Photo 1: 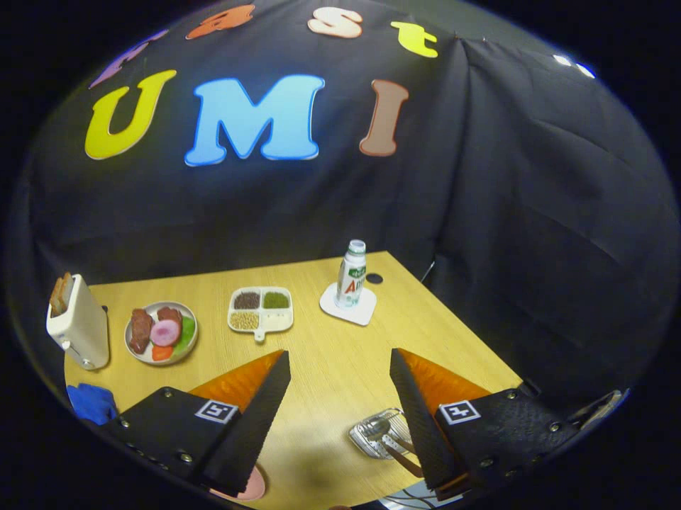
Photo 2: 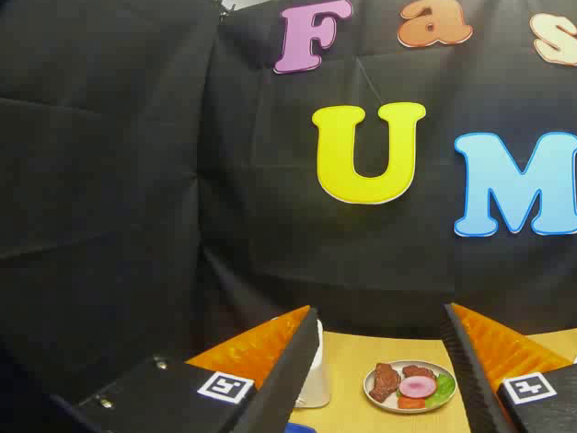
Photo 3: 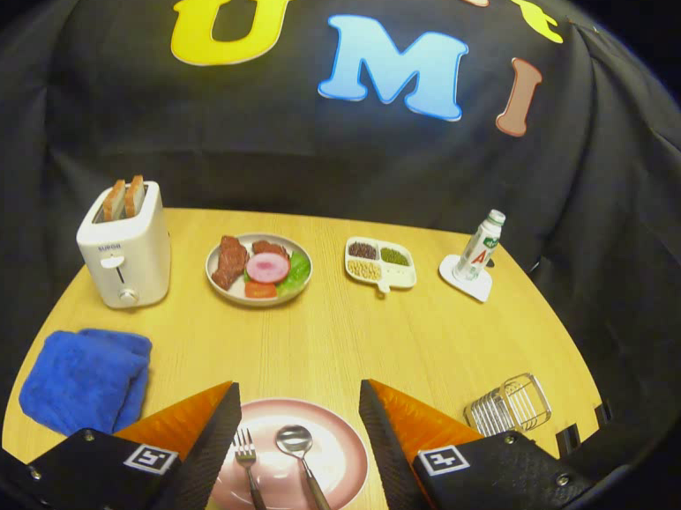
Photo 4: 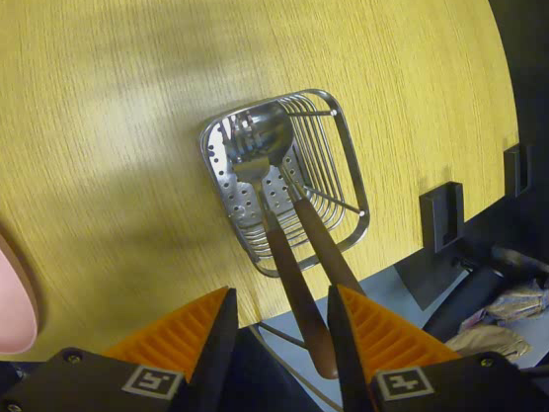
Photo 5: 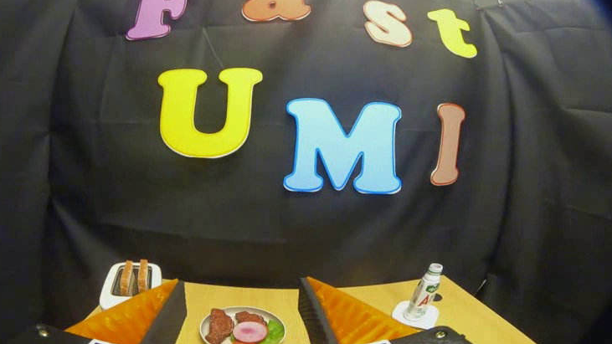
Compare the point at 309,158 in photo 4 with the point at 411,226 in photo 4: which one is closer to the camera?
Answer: The point at 309,158 in photo 4
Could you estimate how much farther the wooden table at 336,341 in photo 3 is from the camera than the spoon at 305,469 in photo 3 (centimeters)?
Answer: Around 21 centimetres
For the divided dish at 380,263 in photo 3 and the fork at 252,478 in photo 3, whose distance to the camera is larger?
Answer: The divided dish
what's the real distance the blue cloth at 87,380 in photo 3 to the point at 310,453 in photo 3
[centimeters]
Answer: Around 29 centimetres
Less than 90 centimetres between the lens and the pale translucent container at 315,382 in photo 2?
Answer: Yes
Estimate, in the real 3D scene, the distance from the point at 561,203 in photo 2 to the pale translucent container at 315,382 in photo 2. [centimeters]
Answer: Around 77 centimetres
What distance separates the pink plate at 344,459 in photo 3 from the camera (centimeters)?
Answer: Around 27 centimetres
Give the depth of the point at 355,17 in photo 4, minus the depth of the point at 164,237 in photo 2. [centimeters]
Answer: -60 centimetres
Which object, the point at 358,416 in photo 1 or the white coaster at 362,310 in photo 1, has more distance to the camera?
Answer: The white coaster at 362,310 in photo 1
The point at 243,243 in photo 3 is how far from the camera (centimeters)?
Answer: Around 62 centimetres
